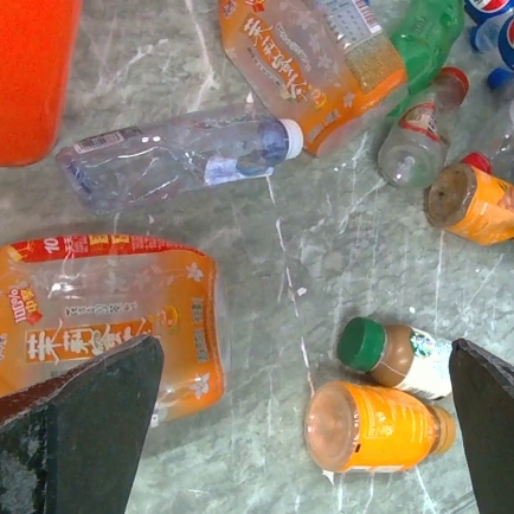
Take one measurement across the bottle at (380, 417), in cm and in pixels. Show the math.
True size ~ 5.9 cm
Opposite edges: (380, 387), (380, 471)
Apparent size = 471 - 387 = 84 px
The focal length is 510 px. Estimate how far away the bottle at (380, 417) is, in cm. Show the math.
Depth = focal length * true size / apparent size = 510 * 5.9 / 84 = 35.8 cm
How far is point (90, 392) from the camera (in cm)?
10.4
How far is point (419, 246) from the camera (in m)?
0.490
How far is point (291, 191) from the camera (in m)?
0.436
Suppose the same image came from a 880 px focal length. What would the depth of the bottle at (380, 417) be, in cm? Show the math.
Depth = focal length * true size / apparent size = 880 * 5.9 / 84 = 61.8 cm
